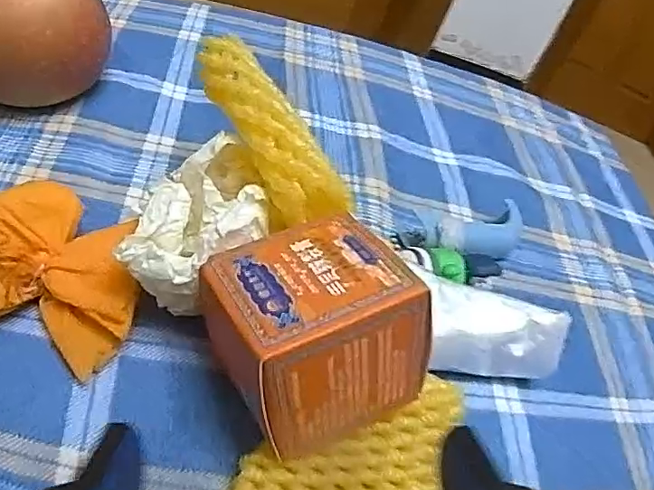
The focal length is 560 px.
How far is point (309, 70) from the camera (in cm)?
31.3
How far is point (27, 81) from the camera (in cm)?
20.7
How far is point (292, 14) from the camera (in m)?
1.623
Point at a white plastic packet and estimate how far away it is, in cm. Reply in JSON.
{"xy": [201, 212], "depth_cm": 15.8}
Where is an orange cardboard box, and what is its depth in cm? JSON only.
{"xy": [316, 317], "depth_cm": 12.8}
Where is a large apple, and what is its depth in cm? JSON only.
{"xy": [34, 36], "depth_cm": 19.5}
